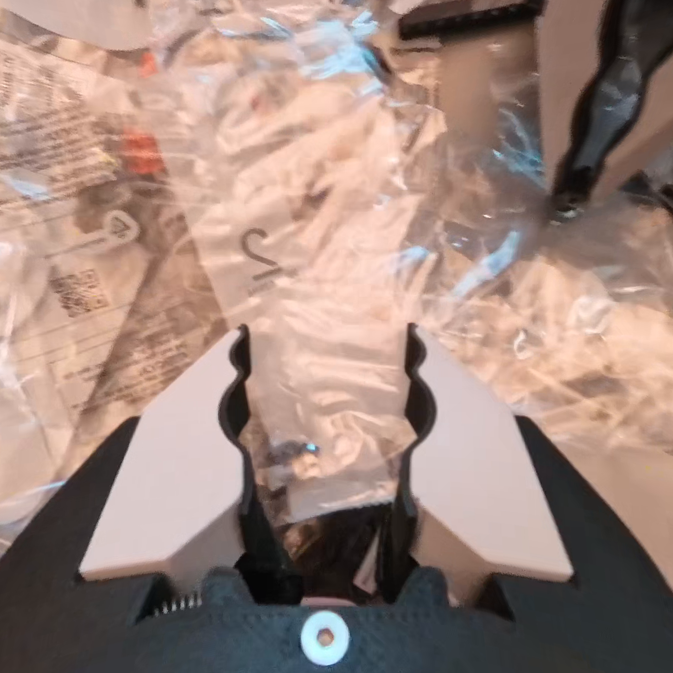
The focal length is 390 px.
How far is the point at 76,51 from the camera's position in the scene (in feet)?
0.641

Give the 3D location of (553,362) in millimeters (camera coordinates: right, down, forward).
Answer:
(91, 13, 165)

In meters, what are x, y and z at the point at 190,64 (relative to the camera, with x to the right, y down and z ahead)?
(-0.066, -0.120, 0.184)

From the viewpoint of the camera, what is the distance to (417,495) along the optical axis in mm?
70

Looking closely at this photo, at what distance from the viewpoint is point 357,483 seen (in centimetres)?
15.6

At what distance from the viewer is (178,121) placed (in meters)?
0.184

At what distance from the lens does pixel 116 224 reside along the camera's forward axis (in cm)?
18.3

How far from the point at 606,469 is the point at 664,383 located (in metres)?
0.058

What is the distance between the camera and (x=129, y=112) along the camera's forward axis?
188 millimetres

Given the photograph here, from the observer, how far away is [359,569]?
0.489ft

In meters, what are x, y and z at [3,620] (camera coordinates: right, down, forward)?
(-0.047, 0.040, 0.050)

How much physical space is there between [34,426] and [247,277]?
0.127m

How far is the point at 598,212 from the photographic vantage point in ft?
0.573

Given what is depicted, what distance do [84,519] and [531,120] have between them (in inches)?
8.64

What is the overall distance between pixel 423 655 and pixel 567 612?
24 millimetres

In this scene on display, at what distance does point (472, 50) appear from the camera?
194 mm

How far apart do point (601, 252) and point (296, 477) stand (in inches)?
6.36

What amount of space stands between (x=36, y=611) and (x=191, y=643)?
0.025m
